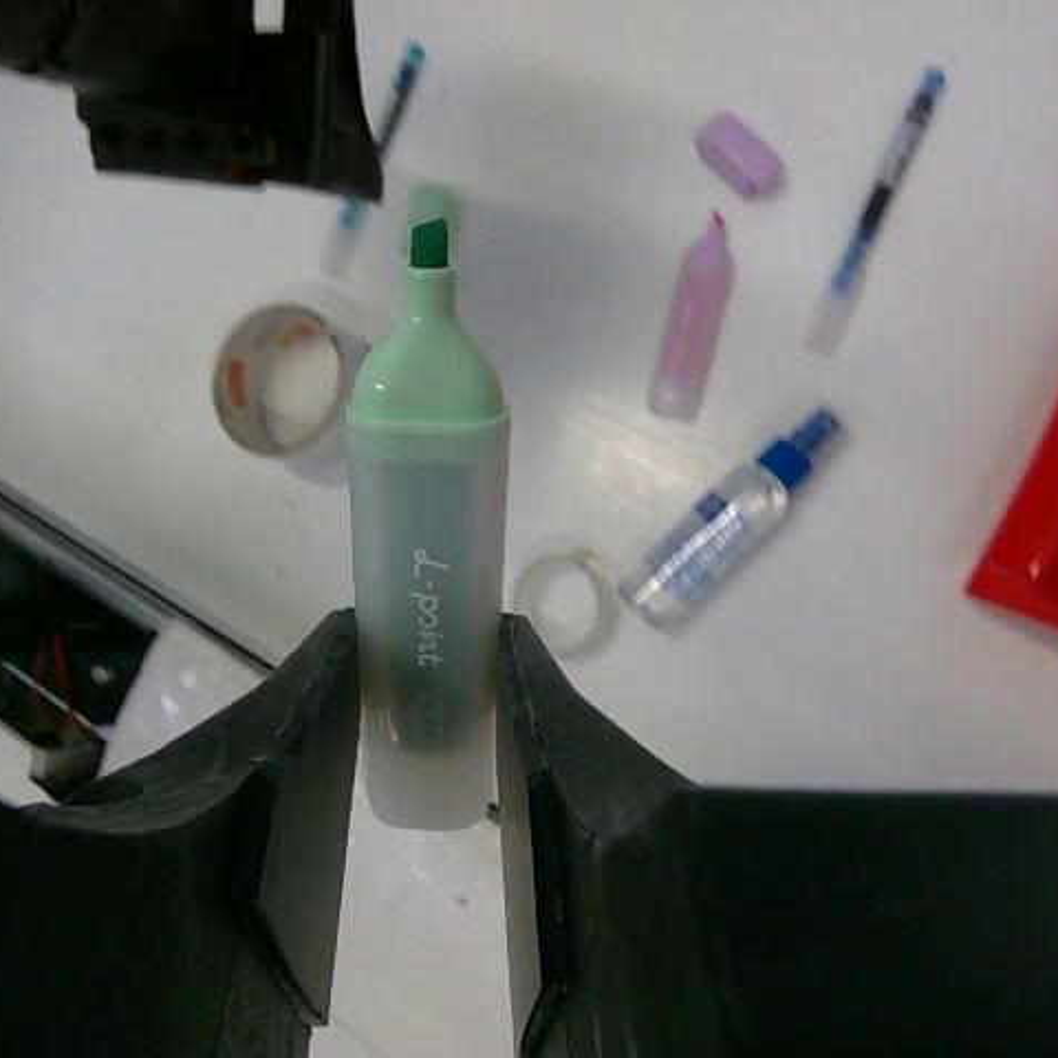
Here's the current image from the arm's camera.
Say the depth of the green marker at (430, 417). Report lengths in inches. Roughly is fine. 5 inches
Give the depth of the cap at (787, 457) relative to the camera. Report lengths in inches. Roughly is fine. 16 inches
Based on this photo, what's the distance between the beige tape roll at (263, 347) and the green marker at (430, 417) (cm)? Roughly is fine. 40 centimeters
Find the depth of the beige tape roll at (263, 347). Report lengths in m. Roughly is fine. 0.50 meters
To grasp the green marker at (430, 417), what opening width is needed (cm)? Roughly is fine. 2 centimeters
